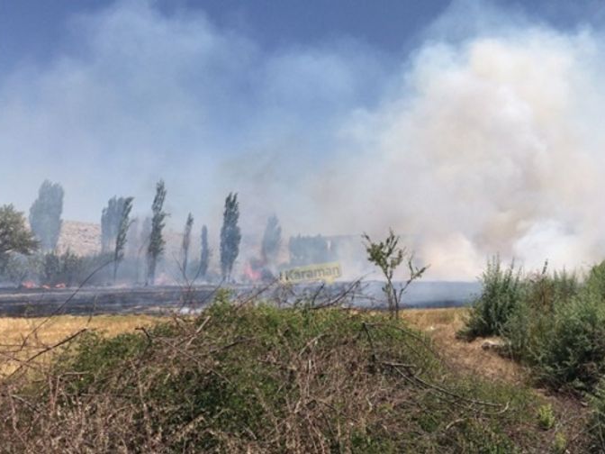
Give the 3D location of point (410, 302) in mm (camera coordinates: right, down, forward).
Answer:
(9302, 6501, 45996)

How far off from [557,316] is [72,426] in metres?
8.86

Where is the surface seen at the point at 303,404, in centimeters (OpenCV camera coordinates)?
(1, 127, 382)

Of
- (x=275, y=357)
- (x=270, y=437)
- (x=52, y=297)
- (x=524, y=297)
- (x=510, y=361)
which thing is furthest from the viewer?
(x=52, y=297)

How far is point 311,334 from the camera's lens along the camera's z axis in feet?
18.7

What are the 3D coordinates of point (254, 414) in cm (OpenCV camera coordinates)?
(-36, 142, 408)

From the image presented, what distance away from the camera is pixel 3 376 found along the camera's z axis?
4.80 metres

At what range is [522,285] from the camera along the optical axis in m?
13.3

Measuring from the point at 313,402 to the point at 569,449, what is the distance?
128 inches

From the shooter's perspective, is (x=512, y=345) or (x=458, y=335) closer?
(x=512, y=345)

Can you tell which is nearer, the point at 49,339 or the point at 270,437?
the point at 270,437

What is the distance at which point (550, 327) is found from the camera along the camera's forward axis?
35.3 feet

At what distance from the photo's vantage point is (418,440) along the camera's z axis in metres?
4.32

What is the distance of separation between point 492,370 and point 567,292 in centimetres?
484

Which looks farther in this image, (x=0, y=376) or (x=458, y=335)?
(x=458, y=335)

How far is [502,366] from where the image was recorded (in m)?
10.4

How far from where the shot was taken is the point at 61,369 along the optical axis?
5.11 m

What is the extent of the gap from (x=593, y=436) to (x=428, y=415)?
8.09 feet

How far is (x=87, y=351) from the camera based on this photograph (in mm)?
5594

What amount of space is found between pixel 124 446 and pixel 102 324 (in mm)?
11595

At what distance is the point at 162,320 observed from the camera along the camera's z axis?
639 cm

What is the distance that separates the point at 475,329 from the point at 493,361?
8.28 ft

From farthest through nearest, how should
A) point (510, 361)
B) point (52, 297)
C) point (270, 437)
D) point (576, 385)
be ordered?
point (52, 297) > point (510, 361) > point (576, 385) > point (270, 437)
